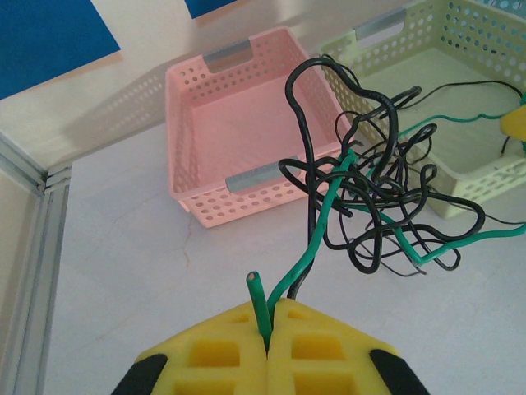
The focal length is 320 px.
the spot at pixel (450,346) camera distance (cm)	27
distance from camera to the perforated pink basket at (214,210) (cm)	38
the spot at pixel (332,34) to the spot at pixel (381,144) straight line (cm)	31
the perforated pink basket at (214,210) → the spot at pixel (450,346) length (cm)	27
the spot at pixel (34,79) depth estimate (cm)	51
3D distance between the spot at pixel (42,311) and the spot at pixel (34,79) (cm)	35
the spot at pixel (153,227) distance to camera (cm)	44
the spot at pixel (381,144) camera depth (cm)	39
